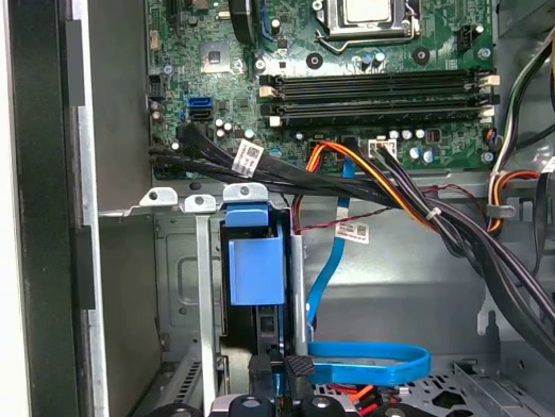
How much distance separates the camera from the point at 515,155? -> 31.4 centimetres
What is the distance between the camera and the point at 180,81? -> 30.4 centimetres
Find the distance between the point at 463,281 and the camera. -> 32.6 centimetres
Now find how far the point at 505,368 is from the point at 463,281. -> 6.6 centimetres
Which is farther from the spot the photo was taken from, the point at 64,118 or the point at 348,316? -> The point at 348,316
